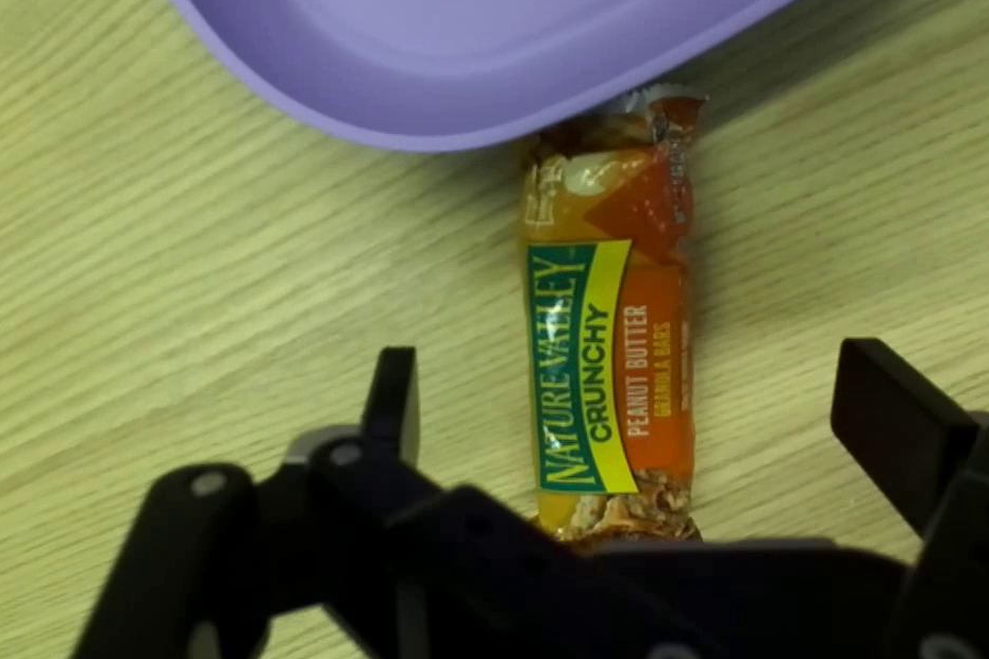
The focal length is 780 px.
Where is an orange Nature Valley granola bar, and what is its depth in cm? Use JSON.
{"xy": [608, 187], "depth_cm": 18.2}
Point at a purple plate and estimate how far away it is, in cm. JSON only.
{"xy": [429, 31], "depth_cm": 19.3}
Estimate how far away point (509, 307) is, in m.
0.215
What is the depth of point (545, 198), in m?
0.189
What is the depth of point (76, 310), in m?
0.231
